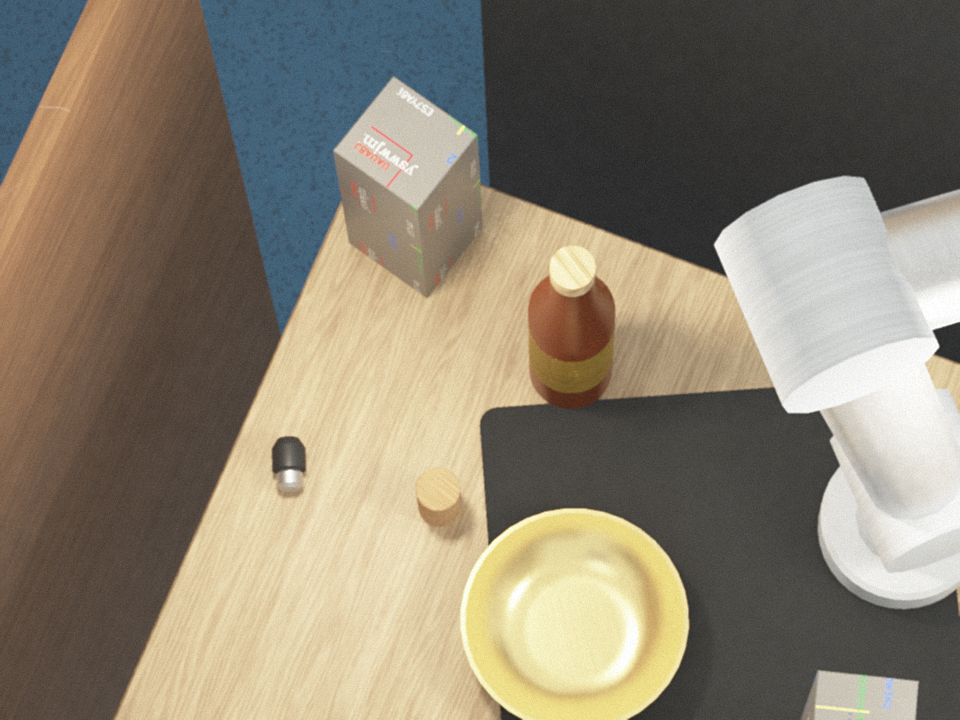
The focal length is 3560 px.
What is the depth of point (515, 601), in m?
2.510
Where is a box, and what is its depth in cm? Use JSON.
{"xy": [410, 186], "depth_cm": 240.4}
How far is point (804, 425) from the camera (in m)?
2.549
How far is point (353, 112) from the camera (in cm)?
359.8
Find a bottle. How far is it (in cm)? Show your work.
Location: (571, 331)
Edges: (528, 327), (614, 327)
Apparent span = 614 - 528 = 86 px
True span: about 5.9 cm
Distance from the camera = focal length * true span / apparent span = 3560 * 5.9 / 86 = 244.2 cm
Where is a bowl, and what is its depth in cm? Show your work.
Location: (574, 618)
Edges: (461, 614), (687, 614)
Apparent span = 687 - 461 = 226 px
True span: about 15.7 cm
Distance from the camera = focal length * true span / apparent span = 3560 * 15.7 / 226 = 247.3 cm
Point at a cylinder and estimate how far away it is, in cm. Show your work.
Location: (439, 497)
Edges: (417, 499), (460, 494)
Apparent span = sqrt((460 - 417)^2 + (499 - 494)^2) = 43 px
True span: about 3.0 cm
Distance from the camera = focal length * true span / apparent span = 3560 * 3.0 / 43 = 248.4 cm
